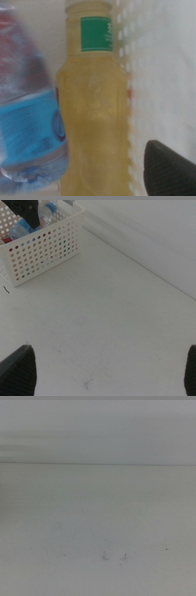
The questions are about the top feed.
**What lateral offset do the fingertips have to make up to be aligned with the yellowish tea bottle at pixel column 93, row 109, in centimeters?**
2.3 cm right

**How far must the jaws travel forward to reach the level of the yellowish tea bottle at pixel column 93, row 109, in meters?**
0.090 m

